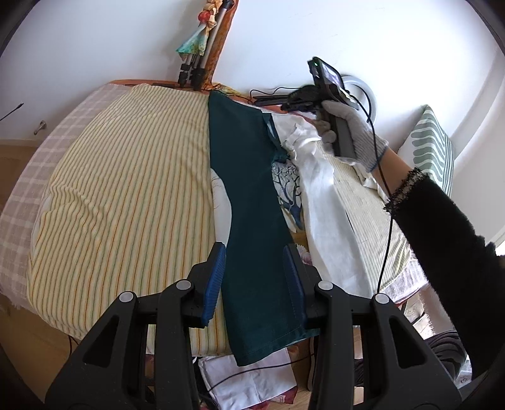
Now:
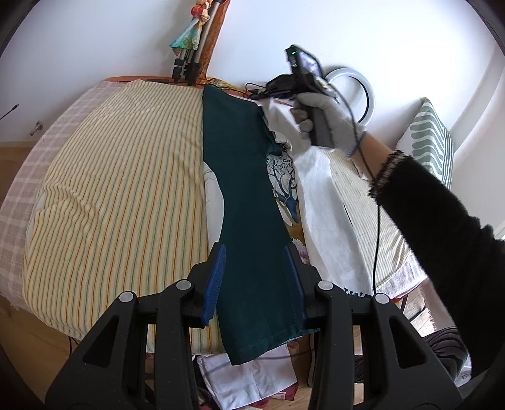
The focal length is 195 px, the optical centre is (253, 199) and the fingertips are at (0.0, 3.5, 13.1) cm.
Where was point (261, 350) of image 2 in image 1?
[266, 352]
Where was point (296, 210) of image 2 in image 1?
[300, 217]
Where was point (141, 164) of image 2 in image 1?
[149, 168]
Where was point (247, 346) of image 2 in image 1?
[253, 348]
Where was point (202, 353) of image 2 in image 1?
[207, 355]
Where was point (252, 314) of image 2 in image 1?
[258, 317]
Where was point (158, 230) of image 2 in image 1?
[167, 234]
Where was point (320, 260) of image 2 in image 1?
[324, 266]
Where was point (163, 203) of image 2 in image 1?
[171, 208]
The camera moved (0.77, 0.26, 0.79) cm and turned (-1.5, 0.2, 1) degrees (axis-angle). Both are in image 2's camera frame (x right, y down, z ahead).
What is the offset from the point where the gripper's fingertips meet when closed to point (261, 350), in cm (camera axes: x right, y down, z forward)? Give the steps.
In image 1: (266, 352)
Lens distortion: too large to triangulate
Estimated depth ≈ 14.9 cm
Right of the camera ≈ 0.8 cm
Down from the camera ≈ 14.9 cm
From the fingertips = (right, down, depth) - fingertips = (0.8, 14.9, 14.9) - (0.0, 3.5, 13.1) = (0.8, 11.4, 1.8) cm
Between the fingers? no
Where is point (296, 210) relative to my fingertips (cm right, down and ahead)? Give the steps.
In image 1: (300, 217)
Lens distortion: small
With the camera's turn undone = (300, 217) rotated by (1.5, -0.2, -1) degrees = (299, 211)
Shift in x = 299 - 296 = 3 px, too small to triangulate
Estimated depth ≈ 29.2 cm
Right of the camera ≈ 6.6 cm
Down from the camera ≈ 1.7 cm
From the fingertips = (right, down, depth) - fingertips = (6.6, 1.7, 29.2) - (0.0, 3.5, 13.1) = (6.6, -1.8, 16.1) cm
Between the fingers? no
